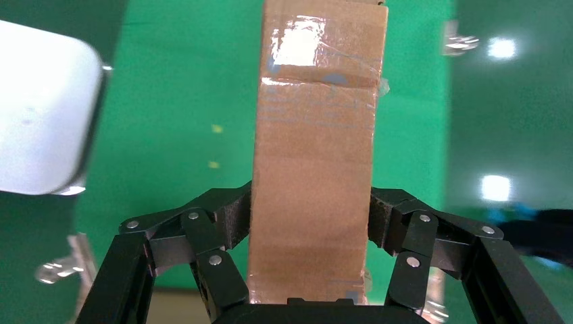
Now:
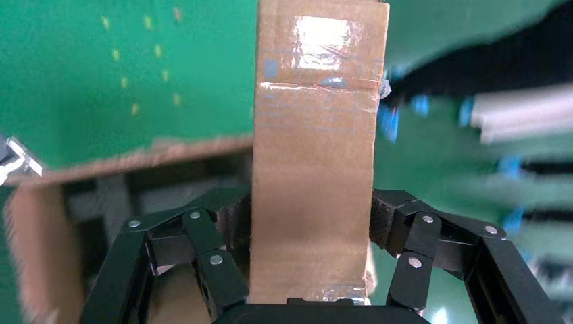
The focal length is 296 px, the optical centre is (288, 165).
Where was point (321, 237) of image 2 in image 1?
moved
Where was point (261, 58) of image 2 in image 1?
moved
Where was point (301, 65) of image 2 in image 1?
moved
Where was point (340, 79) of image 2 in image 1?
moved
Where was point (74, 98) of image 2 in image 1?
[155, 202]
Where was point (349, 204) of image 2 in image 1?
moved
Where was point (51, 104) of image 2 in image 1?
[131, 204]
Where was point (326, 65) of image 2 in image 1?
moved
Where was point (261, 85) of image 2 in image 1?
moved
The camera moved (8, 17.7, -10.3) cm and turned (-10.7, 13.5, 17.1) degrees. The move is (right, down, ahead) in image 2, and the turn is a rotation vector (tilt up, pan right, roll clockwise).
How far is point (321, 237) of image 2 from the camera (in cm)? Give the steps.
Same point in image 1: it moved, so can't triangulate
Depth ≈ 12.3 cm
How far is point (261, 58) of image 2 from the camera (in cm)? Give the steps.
Same point in image 1: it moved, so can't triangulate
Depth ≈ 11.6 cm
